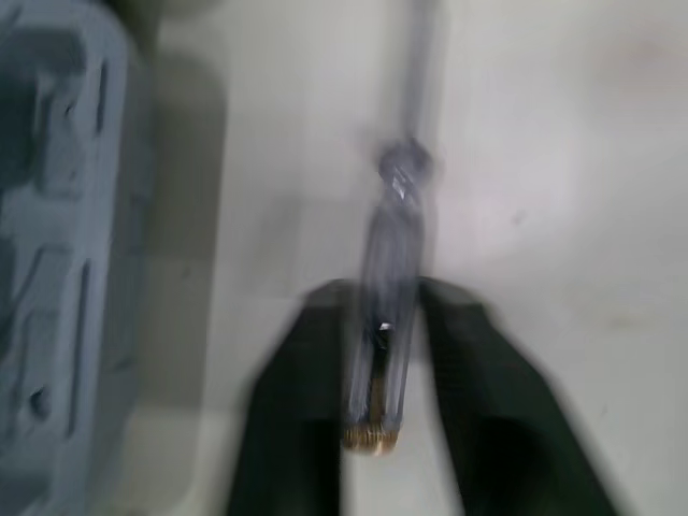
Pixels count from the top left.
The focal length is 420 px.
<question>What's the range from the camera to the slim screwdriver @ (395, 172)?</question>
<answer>0.103 m.</answer>
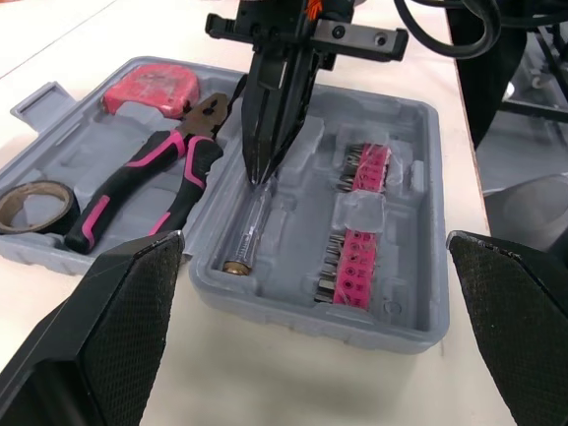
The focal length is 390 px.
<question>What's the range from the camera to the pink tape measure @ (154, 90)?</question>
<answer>0.285 m.</answer>
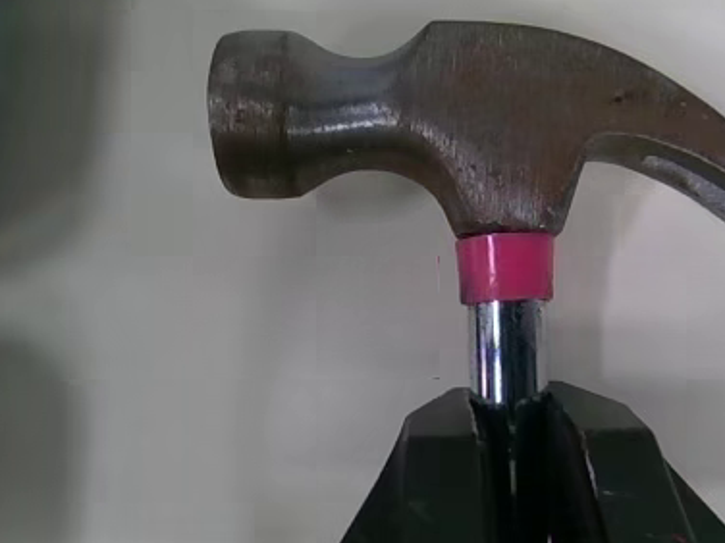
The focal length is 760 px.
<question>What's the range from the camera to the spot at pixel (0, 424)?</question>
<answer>0.110 m.</answer>
